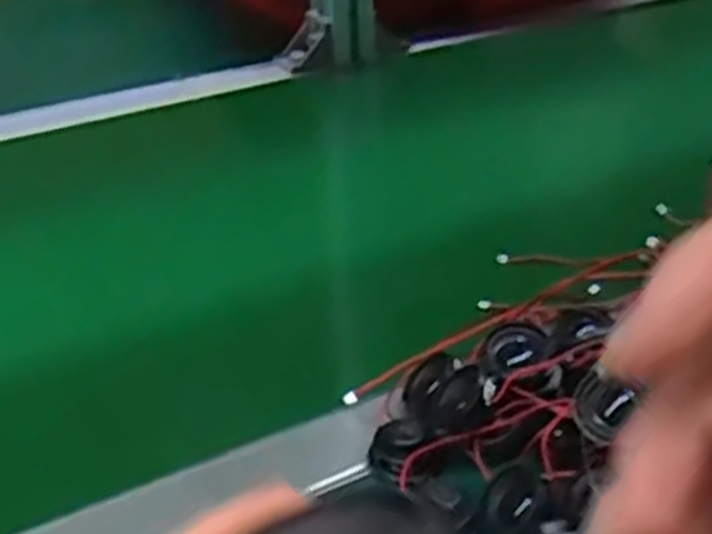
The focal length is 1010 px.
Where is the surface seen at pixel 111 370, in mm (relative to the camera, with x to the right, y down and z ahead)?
(-270, 115, 1125)

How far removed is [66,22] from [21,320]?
319 mm

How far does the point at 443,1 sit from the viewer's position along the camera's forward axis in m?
1.03

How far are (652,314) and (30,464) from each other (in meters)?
1.11

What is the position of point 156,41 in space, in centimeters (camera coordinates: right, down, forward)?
(-21.1, -23.9, 107.7)

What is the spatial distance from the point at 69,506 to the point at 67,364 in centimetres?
17.2

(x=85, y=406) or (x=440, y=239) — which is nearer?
(x=440, y=239)

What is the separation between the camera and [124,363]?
1118 mm

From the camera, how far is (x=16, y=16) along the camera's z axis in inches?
41.48

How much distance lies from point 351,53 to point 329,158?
4.90 inches

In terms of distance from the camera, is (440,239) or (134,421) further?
(134,421)

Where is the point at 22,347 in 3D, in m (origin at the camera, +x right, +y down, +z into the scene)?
(-0.361, 0.087, 1.103)

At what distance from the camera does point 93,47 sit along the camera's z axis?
1073mm

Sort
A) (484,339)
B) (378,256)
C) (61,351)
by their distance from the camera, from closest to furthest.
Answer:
(484,339) < (378,256) < (61,351)

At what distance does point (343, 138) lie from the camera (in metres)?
0.93

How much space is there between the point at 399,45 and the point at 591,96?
28.9 cm

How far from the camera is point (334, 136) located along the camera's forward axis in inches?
36.50

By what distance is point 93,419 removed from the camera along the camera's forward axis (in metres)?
1.14

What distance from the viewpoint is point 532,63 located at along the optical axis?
1043mm

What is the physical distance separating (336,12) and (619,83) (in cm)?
37.9

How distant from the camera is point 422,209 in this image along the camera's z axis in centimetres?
100.0

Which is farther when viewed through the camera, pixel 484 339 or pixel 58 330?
pixel 58 330

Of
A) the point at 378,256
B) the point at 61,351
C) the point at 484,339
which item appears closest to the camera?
the point at 484,339
